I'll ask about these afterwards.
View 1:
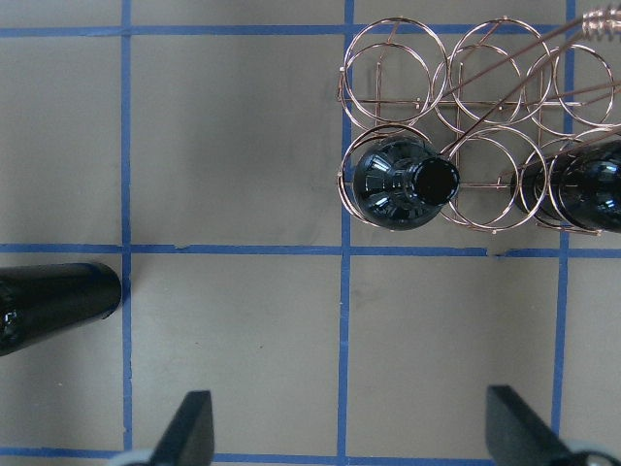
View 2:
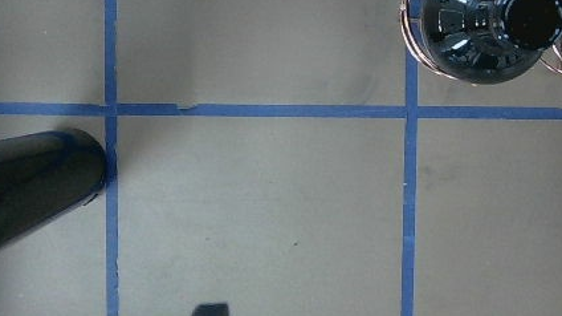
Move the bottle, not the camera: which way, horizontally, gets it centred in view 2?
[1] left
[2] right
[1] left
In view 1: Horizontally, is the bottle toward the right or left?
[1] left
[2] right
[2] right
